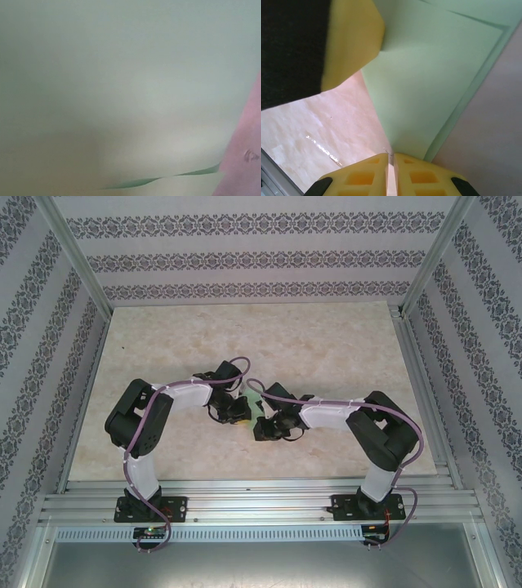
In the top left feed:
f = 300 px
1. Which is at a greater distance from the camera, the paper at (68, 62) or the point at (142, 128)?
the point at (142, 128)
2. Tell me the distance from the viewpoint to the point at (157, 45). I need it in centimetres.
7.5 centimetres
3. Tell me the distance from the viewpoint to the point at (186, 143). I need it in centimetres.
9.7 centimetres
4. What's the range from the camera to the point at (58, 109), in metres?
0.064 metres
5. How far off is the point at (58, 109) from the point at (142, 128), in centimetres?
2.7 centimetres
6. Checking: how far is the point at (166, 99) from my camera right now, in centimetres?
8.3 centimetres
